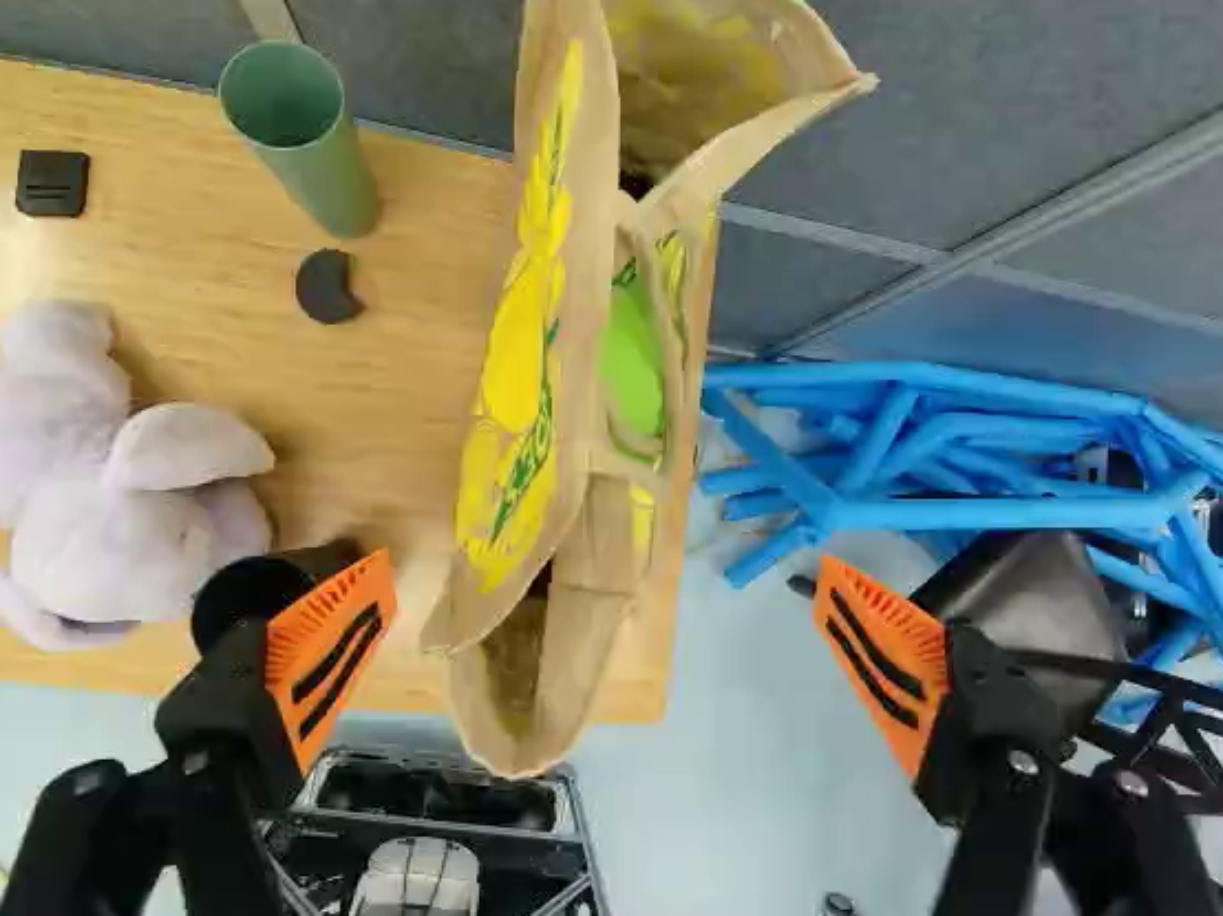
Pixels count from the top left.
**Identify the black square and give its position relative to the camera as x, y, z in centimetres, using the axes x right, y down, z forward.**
(-54.2, -27.4, 49.7)

